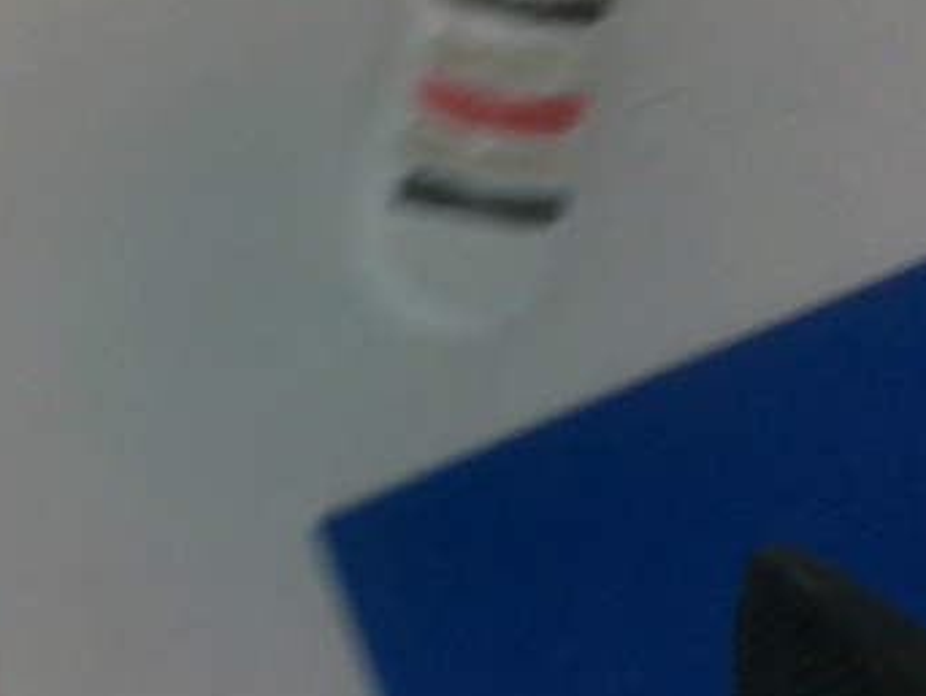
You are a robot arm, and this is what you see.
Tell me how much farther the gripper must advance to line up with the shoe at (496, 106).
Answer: 209 mm.
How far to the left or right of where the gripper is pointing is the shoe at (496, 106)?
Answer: 41 mm right.
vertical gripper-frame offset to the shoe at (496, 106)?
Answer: 10 mm up.
